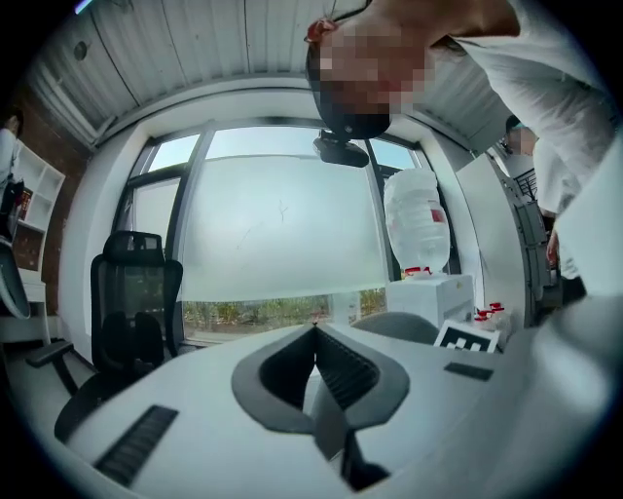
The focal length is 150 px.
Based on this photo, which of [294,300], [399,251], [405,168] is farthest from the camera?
[405,168]

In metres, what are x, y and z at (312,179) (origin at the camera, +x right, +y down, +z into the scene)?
(0.008, -0.591, 1.147)

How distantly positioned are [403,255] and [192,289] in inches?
52.30

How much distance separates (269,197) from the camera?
1.07 meters

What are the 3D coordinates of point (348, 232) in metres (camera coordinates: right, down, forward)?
(0.284, -0.143, 1.104)

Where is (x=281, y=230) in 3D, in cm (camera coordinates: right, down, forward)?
(-21.9, -14.8, 104.3)

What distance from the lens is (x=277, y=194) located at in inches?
42.82

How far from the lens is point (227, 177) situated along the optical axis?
106.4 cm

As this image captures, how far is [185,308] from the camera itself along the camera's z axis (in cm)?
87.5

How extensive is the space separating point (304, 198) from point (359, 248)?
0.58m

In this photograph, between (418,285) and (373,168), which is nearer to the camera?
(418,285)

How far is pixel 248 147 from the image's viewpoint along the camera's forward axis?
1.15 m

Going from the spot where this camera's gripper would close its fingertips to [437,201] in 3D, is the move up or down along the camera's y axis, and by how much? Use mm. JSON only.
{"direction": "up", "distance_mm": 258}

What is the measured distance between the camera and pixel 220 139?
1.14 meters

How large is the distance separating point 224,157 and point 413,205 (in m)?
1.50

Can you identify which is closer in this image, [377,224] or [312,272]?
[312,272]

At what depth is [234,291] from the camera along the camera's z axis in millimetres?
930

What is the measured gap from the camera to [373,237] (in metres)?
1.12

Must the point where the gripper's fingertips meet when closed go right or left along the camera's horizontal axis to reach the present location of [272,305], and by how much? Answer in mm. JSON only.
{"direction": "left", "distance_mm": 286}

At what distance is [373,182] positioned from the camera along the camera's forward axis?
115.4 centimetres

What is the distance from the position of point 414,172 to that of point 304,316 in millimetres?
1038

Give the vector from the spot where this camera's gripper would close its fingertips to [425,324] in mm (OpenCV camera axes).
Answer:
(256, 116, 159)

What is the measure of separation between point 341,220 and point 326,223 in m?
0.12

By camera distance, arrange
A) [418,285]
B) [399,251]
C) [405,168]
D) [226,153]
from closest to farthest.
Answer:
1. [418,285]
2. [399,251]
3. [226,153]
4. [405,168]

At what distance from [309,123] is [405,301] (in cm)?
177.9

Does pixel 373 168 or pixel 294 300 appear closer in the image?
pixel 294 300

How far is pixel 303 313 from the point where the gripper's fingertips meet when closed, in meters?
0.96
